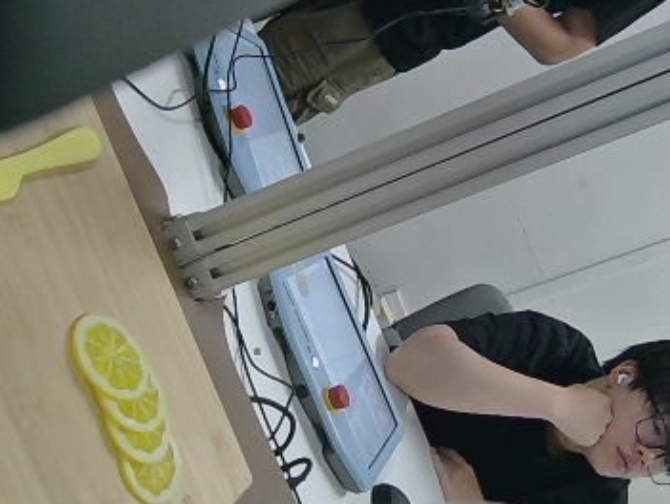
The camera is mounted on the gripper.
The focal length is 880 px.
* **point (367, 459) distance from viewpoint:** 110.3 centimeters.
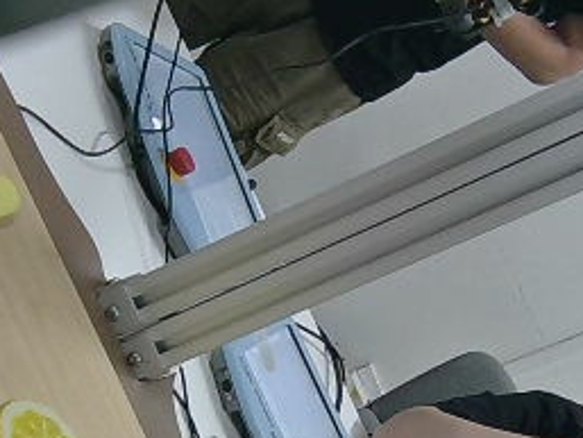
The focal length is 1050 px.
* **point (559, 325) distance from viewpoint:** 252.6 centimeters.
